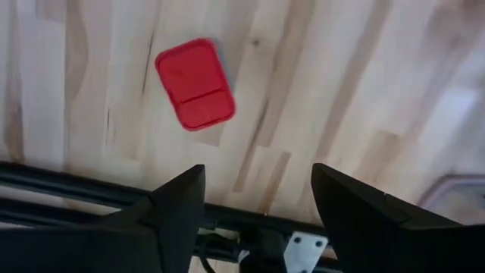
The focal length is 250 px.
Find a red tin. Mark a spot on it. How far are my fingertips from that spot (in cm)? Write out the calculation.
Where the fingertips would meet: at (265, 176), depth ≈ 10.9 cm
Red tin: at (195, 84), depth ≈ 18.7 cm
Ahead = object depth − fingertip depth = 18.7 − 10.9 = 7.8 cm
Right of the fingertips ≈ -4.6 cm
Down from the fingertips ≈ -5.6 cm
Total distance = √(ahead² + right² + down²) = √(7.8² + (-4.6)² + (-5.6)²) = 10.6 cm
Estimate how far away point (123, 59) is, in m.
0.26
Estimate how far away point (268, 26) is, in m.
0.25
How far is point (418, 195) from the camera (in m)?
0.33
